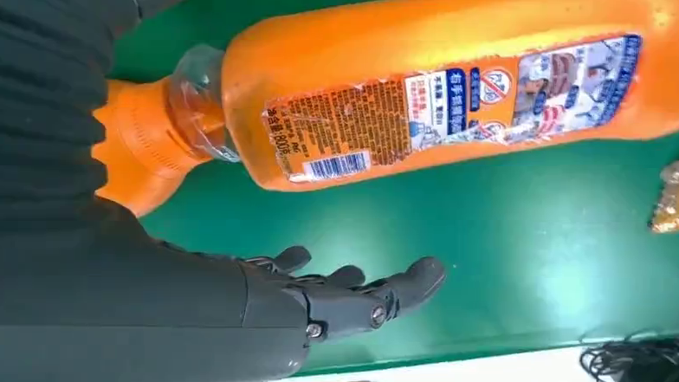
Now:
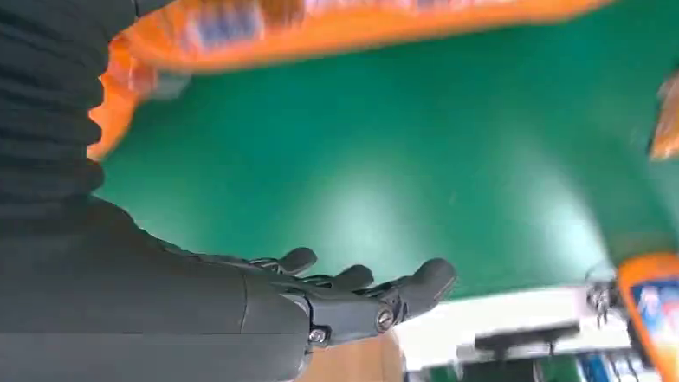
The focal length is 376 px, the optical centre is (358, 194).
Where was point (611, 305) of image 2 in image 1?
[604, 371]
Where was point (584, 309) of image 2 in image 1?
[576, 371]
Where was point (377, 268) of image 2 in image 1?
hidden
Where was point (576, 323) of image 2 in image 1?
out of view
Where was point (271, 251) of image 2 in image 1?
hidden
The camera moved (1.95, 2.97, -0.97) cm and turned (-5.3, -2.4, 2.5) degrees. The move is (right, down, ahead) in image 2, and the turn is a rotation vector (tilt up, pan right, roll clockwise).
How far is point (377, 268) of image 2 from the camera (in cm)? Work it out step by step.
Match in image 1: hidden, so can't triangulate
Depth by eye ≈ 57.9 cm
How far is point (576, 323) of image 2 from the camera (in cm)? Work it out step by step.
Match in image 1: out of view, so can't triangulate
Depth by eye ≈ 85.4 cm
